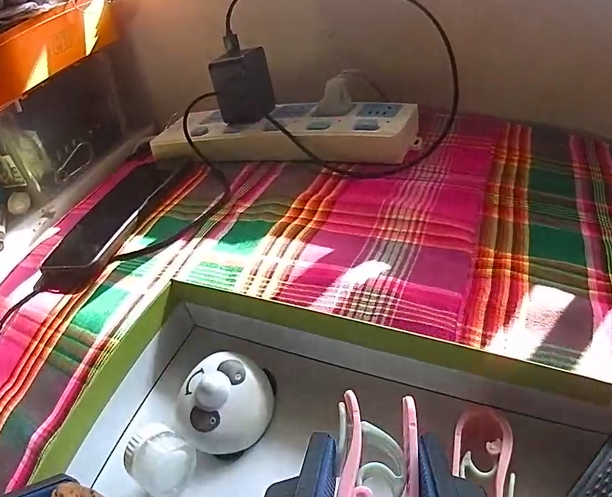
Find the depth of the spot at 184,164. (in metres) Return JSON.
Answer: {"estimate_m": 0.384}
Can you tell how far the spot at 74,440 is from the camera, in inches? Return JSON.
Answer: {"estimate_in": 6.1}
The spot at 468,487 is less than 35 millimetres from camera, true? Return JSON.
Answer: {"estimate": false}
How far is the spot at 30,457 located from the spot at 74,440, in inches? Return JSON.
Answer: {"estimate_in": 2.6}
